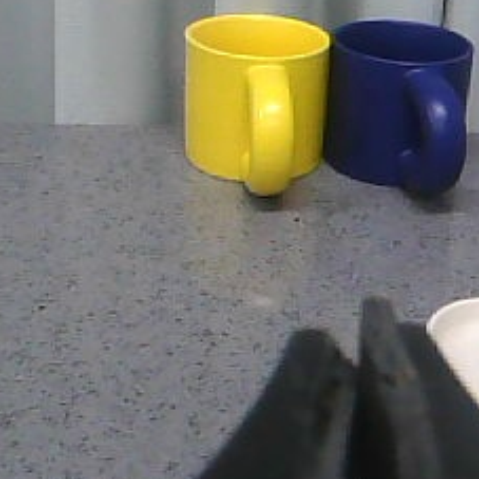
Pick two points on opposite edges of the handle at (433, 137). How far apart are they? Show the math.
Real size ~ 7.1 cm
Edges: (429, 196), (438, 73)
Apparent size = sqrt((438 - 429)**2 + (196 - 73)**2) = 123 px
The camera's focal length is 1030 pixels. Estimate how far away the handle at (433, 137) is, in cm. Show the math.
Distance from the camera = focal length * real size / apparent size = 1030 * 7.1 / 123 = 59.5 cm
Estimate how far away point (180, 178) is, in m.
0.624
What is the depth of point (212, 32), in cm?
64.6
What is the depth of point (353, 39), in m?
0.674
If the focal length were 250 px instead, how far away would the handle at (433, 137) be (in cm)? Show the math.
Distance from the camera = focal length * real size / apparent size = 250 * 7.1 / 123 = 14.4 cm
